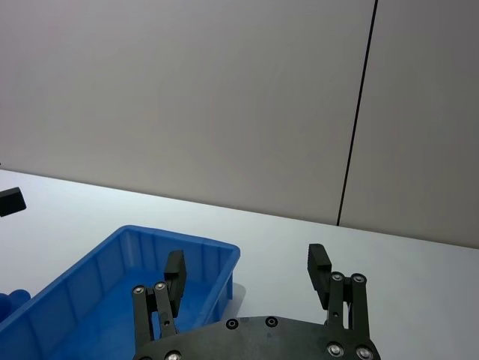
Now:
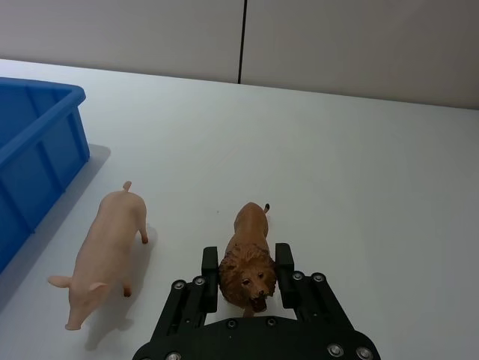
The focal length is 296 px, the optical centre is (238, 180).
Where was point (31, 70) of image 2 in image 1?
[178, 207]
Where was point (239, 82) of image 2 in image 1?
[338, 223]
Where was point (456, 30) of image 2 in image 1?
out of view
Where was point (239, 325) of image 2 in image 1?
on the gripper
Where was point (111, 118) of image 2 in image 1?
[241, 256]
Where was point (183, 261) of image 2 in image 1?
out of view
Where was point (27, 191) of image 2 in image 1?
hidden
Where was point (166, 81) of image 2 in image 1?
[277, 220]
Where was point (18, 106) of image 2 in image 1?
[191, 255]
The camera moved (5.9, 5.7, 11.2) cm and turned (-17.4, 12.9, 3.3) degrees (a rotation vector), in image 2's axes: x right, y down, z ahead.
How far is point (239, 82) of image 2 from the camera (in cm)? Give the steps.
Match in image 1: (338, 223)
Lens distortion: small
With the camera's turn undone = (338, 223) rotated by (17.4, -12.9, -3.3) degrees = (267, 128)
Disparity in y = 128 − 82 = 46 px
Pixels from centre = 128 − 180 = -52 px
Depth = (focal length × move down − pixels from centre × move ahead) / disparity = (296 × 5.7 − (-52) × 11.2) / 46 = (1687.2 − (-582.4)) / 46 = 2269.6 / 46 = 49.3 cm
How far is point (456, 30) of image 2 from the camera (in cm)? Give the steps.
Match in image 1: out of view, so can't triangulate
Depth by eye ≈ 40.6 cm
